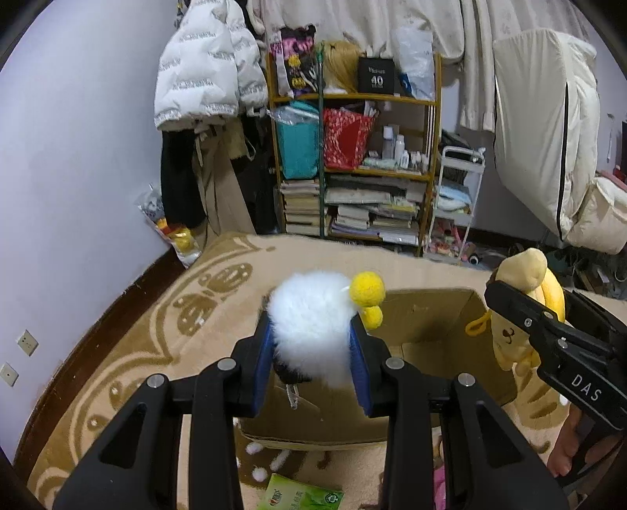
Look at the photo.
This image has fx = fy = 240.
Left/right direction to push the brown cardboard box located at <423, 326> to the white fluffy toy: left.
the white fluffy toy is the destination; in depth from the camera, the brown cardboard box located at <423, 326> goes closer
the brown cardboard box located at <423, 326> is the destination; in depth from the camera, the yellow plush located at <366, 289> goes farther
